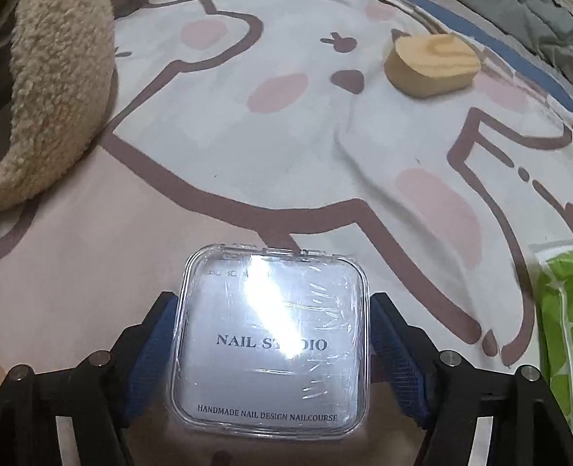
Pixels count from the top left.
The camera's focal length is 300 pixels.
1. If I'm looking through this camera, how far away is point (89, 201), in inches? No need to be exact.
5
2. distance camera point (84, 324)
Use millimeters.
106
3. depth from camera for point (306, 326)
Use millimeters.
106
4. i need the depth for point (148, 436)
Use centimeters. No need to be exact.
9
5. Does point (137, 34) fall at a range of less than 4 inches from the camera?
no
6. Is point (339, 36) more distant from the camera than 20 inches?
no
